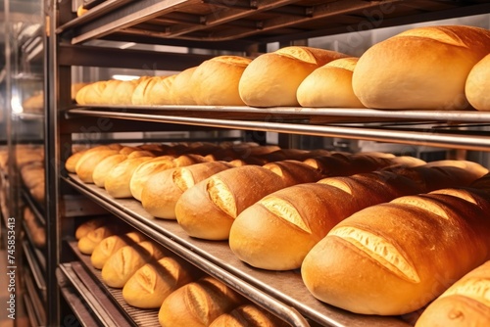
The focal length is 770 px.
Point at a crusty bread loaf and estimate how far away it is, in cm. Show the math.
Pixel: (323, 210)
Opposite edges: (229, 245), (480, 172)
Apparent size = √((480 - 229)² + (245 - 172)²) = 261 px
True size ≈ 27.0 cm
Distance = focal length · true size / apparent size = 770 · 27.0 / 261 = 79.7 cm
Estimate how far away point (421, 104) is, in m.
0.661
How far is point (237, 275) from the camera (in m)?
0.789
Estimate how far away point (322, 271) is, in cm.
68.8
